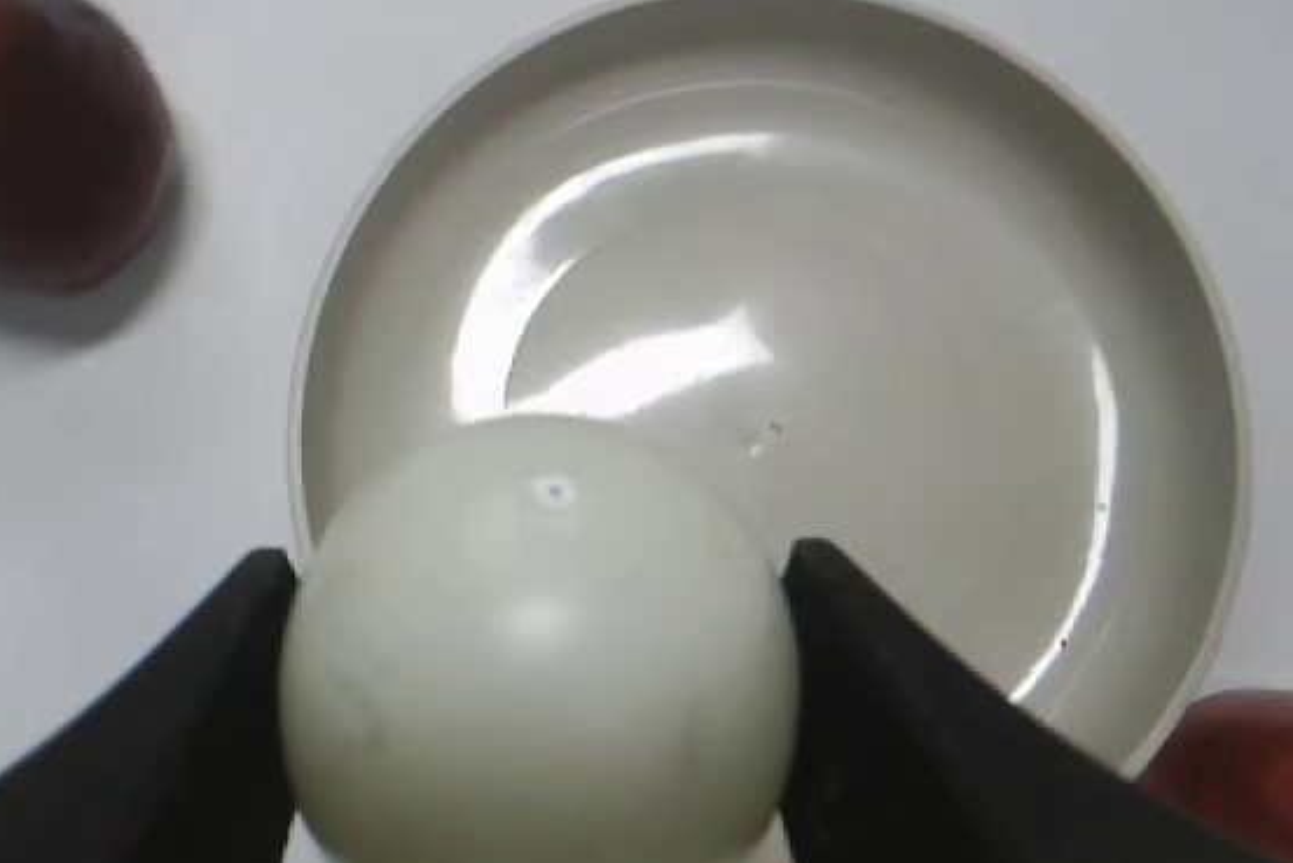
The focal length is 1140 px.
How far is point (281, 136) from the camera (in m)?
0.303
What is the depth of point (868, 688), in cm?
9.2
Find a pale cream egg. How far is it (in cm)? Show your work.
Pixel: (538, 679)
Opposite edges: (325, 852), (748, 535)
Span in the image = √((748 - 325)² + (852 - 535)²) = 529 px
True span ≈ 4.7 cm
Depth = focal length × true span / span in the image = 1140 × 4.7 / 529 = 10.1 cm
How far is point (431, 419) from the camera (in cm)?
27.9
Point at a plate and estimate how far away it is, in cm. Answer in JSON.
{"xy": [1111, 305], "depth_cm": 26.0}
